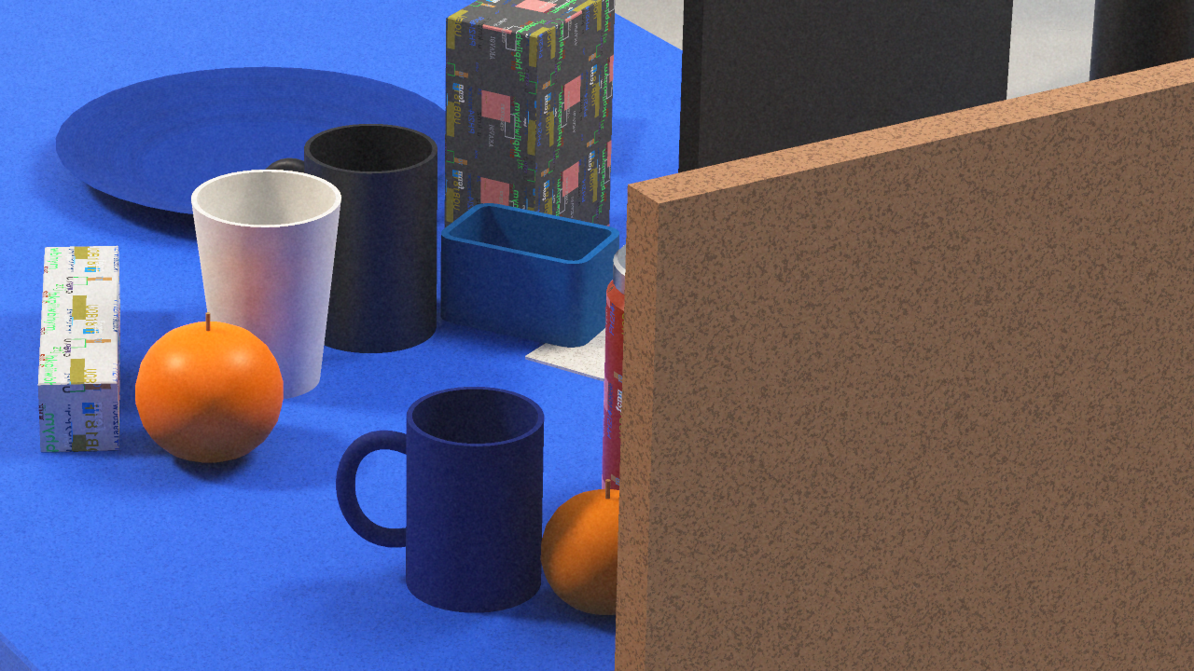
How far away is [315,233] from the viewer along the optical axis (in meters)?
2.297

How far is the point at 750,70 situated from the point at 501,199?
0.812m

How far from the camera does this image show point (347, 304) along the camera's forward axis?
2389 millimetres

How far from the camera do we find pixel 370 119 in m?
2.708

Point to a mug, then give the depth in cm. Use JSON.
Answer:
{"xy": [463, 498], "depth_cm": 208.7}

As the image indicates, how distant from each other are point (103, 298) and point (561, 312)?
26.5 cm

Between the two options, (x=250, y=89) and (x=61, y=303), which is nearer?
(x=61, y=303)

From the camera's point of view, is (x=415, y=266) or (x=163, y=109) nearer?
(x=415, y=266)

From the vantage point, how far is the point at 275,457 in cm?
227.3

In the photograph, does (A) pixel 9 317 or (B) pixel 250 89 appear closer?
(A) pixel 9 317

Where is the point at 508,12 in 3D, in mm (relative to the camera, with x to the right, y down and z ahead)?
(-53, -193, 2456)

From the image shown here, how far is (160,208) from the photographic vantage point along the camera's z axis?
2.534 m

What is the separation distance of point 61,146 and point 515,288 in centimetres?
37.5

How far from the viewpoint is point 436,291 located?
7.946 ft

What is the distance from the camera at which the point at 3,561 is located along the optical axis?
84.82 inches

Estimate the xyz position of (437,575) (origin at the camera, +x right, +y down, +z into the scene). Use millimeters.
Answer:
(-81, 123, 2111)

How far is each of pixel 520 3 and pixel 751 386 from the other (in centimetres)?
101.7

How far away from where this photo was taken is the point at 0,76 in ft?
9.162

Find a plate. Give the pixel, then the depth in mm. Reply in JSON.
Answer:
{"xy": [223, 127], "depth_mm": 2707}
